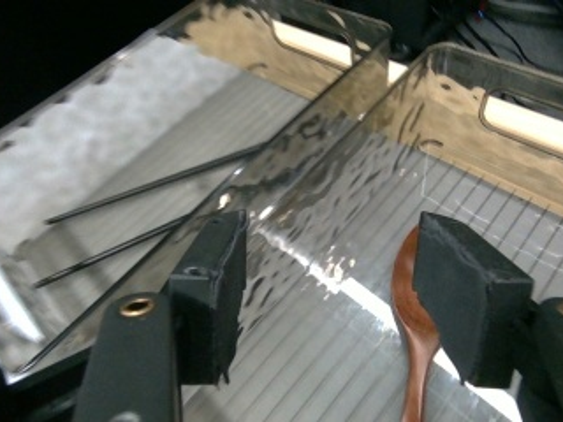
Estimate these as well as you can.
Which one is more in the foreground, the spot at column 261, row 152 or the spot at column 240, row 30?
The spot at column 261, row 152

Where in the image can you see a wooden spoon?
column 412, row 324

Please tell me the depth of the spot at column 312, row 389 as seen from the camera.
~0.195 metres

